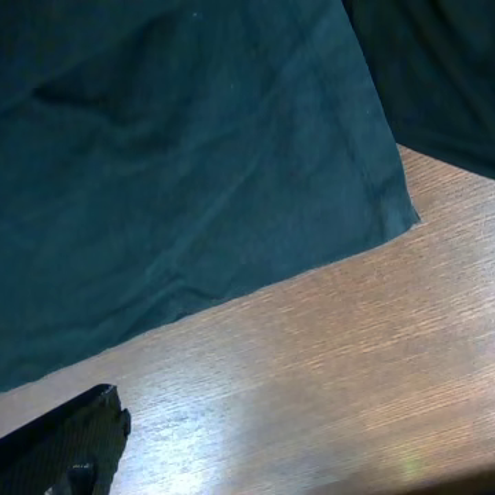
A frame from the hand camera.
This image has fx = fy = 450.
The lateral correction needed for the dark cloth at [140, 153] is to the left.
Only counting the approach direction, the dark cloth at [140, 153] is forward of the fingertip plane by 20.4 centimetres.
